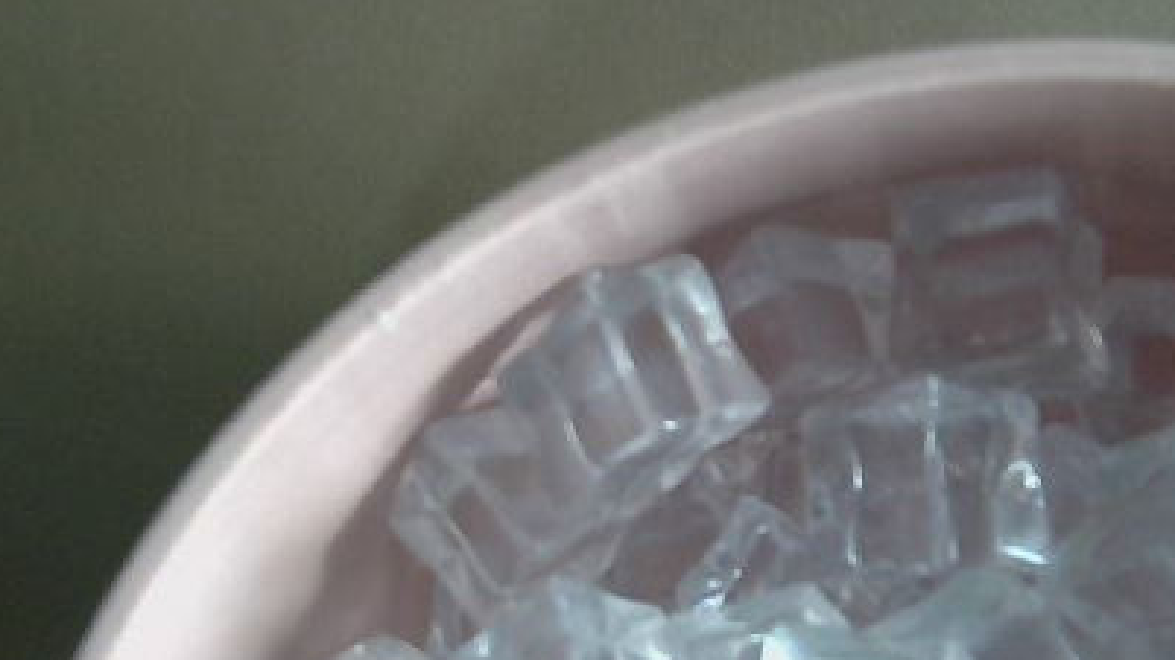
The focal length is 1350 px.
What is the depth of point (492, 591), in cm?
16.9
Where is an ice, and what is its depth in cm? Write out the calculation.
Pixel: (995, 252)
Edges: (895, 281), (1097, 281)
Size in the image = 1097 - 895 = 202 px
Real size ~ 2.4 cm
Depth = focal length * real size / size in the image = 1350 * 2.4 / 202 = 16.0 cm
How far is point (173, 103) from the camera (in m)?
0.212
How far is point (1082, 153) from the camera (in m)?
0.141
